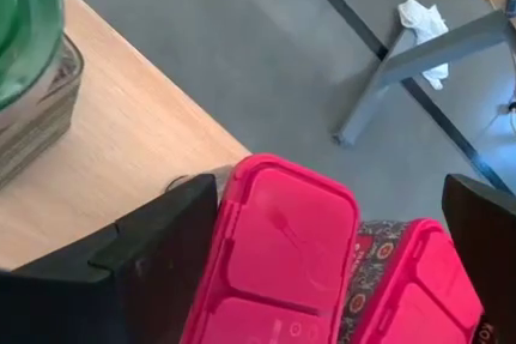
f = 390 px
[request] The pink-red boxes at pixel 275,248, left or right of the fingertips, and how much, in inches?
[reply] 0.6 to the left
